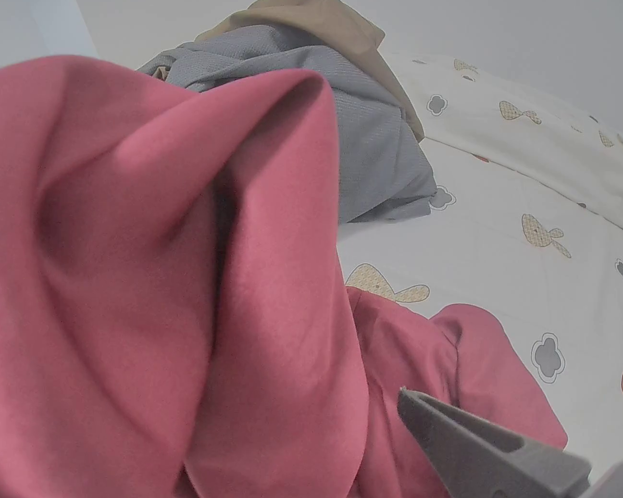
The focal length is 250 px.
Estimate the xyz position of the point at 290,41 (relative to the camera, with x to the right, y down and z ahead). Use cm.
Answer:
(-1.3, -18.7, 18.9)

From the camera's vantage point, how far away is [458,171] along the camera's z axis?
1.191ft

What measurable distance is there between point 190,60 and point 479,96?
1.708ft

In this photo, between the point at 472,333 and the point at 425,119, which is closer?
the point at 472,333

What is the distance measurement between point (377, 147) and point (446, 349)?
0.604 feet

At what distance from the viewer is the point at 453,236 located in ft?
0.896

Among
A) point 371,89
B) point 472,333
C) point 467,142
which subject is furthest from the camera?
point 467,142

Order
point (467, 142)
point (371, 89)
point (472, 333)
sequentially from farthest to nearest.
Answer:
point (467, 142)
point (371, 89)
point (472, 333)

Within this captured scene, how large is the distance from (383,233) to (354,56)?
7.12 inches

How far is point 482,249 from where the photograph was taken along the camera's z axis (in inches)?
10.18

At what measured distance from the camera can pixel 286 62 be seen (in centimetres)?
18.0

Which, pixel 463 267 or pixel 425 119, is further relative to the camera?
pixel 425 119

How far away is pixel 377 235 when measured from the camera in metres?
0.276

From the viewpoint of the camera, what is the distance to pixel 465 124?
418 millimetres

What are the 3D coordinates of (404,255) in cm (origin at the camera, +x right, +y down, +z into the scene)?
(9.6, 0.6, 25.6)

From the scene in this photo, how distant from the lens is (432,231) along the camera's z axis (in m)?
0.278

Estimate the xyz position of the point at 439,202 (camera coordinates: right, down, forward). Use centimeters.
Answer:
(16.7, -6.2, 31.1)

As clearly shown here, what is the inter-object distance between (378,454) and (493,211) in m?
0.324

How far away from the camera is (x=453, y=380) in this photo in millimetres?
136

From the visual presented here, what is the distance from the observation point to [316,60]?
7.41 inches

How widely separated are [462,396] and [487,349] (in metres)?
0.034

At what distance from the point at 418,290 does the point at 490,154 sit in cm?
34.9
